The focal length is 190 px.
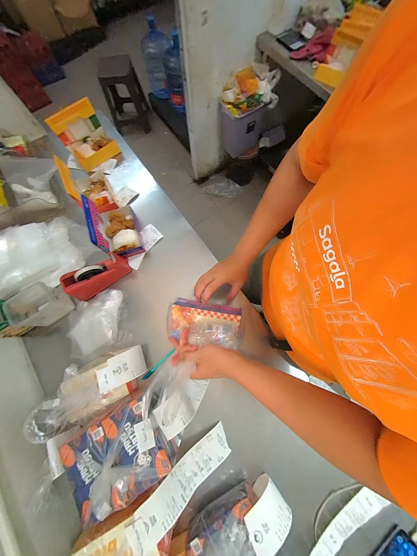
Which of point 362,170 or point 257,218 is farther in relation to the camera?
point 257,218

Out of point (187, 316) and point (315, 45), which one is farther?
point (315, 45)

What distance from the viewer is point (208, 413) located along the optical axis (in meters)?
0.592

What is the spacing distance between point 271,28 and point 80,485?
1.985 meters

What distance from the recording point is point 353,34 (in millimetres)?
811

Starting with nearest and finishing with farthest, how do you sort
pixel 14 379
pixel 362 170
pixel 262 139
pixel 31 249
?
1. pixel 362 170
2. pixel 14 379
3. pixel 31 249
4. pixel 262 139

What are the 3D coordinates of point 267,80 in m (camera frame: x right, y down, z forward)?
(0.350, -1.174, 1.127)

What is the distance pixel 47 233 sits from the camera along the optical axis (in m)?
0.705

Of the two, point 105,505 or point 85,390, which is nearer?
point 105,505

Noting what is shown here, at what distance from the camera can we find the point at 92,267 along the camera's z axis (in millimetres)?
596

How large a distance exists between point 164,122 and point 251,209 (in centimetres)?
129.8

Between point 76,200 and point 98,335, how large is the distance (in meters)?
0.454

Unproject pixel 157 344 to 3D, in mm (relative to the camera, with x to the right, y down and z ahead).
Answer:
(-172, 223, 635)

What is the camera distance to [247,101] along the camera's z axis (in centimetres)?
111.3

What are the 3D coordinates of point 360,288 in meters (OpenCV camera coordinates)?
(0.159, 0.011, 0.198)

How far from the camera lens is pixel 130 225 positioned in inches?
27.96

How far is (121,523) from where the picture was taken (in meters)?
0.412

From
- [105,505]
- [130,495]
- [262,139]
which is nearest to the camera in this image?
[105,505]

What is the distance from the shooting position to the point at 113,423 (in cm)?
46.6

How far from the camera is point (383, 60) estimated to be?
0.167m

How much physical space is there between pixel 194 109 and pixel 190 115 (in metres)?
0.046

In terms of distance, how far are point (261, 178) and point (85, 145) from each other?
135.0 centimetres

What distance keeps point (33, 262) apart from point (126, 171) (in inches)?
19.63
